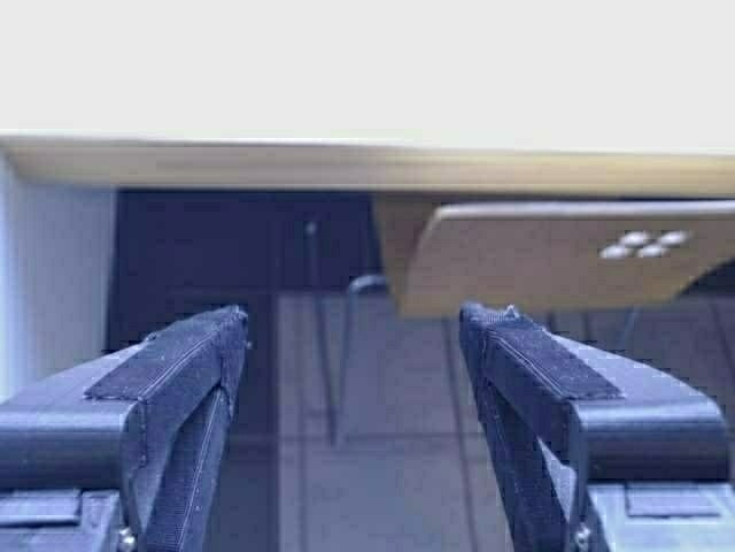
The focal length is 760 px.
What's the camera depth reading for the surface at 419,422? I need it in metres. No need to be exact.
Approximately 1.4 meters.

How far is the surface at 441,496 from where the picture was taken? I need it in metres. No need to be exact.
Depth: 1.3 meters.

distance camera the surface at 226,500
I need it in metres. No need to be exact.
Roughly 1.3 meters.

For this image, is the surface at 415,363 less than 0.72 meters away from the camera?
No.

